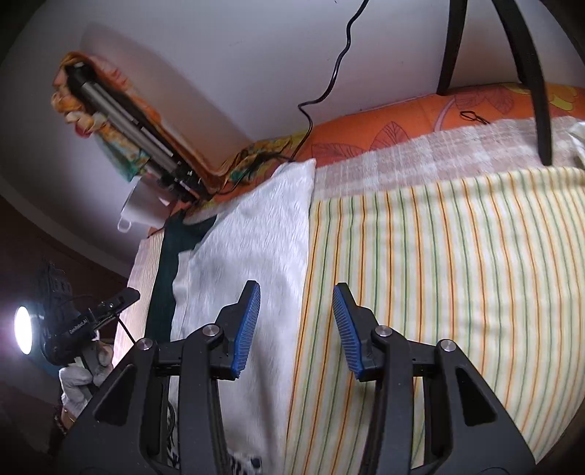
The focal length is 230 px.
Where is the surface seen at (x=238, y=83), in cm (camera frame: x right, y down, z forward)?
(-5.9, -16.9, 21.1)

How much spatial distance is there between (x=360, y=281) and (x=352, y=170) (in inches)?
3.80

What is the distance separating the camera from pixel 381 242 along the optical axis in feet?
0.453

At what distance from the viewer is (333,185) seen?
18.6cm

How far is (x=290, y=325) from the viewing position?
14.1 centimetres

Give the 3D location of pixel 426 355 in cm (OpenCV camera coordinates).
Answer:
(4.9, 4.5, 6.2)

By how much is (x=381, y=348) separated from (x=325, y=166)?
0.171 m

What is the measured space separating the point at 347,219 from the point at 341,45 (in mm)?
169

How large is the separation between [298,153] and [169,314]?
0.243 m

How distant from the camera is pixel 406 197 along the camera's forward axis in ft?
0.460

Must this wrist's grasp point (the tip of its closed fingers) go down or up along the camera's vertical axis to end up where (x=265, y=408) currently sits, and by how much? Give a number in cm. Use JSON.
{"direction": "down", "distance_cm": 8.2}

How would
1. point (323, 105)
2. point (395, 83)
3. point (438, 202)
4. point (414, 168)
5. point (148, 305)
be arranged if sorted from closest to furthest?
point (438, 202) < point (414, 168) < point (395, 83) < point (323, 105) < point (148, 305)

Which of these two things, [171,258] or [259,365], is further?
[171,258]

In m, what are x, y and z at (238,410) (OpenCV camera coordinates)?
(-0.039, 0.133, 0.125)

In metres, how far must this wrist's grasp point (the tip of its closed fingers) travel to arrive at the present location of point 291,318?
0.025

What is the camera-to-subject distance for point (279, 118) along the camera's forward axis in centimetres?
25.2

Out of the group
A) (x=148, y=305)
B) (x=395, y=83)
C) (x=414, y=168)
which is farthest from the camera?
(x=148, y=305)

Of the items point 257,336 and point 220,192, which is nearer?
point 257,336

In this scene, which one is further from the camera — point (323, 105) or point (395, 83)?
point (323, 105)

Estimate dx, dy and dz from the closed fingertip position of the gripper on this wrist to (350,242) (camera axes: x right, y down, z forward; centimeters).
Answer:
(4.0, -2.9, 2.3)

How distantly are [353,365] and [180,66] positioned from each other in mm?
307

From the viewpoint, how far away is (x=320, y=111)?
235 millimetres

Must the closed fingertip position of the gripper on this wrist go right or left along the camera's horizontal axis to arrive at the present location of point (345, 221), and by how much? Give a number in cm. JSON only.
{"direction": "right", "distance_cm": 3.9}

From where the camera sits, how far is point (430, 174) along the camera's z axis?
13.5cm

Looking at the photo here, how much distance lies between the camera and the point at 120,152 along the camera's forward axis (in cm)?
22.6

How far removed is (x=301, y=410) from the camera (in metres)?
0.110

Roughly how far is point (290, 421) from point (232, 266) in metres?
0.141
